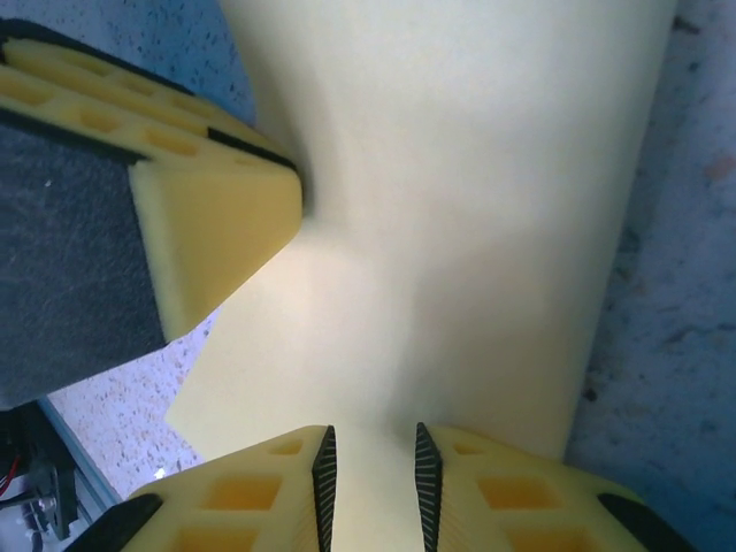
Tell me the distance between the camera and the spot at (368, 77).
0.090 metres
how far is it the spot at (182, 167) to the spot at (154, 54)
0.099 metres
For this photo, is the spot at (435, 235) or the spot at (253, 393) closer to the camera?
the spot at (435, 235)
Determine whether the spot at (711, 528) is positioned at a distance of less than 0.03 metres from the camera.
no
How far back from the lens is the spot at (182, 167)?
0.073 metres
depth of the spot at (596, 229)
0.068 metres
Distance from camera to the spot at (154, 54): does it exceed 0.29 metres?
no
